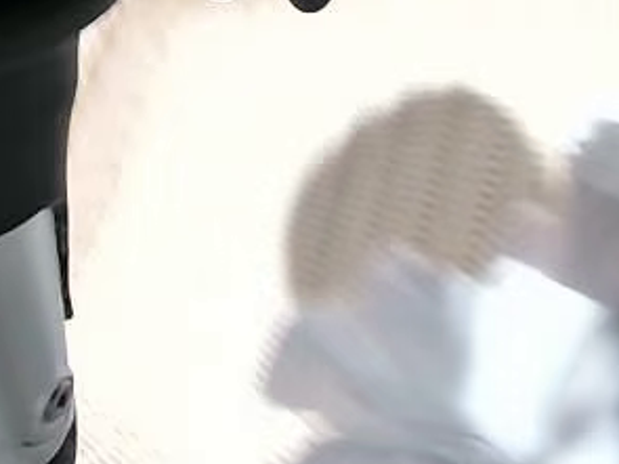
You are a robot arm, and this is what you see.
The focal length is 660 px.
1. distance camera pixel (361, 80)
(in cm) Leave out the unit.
33.1
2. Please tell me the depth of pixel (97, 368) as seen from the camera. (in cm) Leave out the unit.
35.7
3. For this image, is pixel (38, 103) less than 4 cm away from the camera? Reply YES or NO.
NO
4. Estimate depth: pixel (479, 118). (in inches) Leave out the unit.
11.3
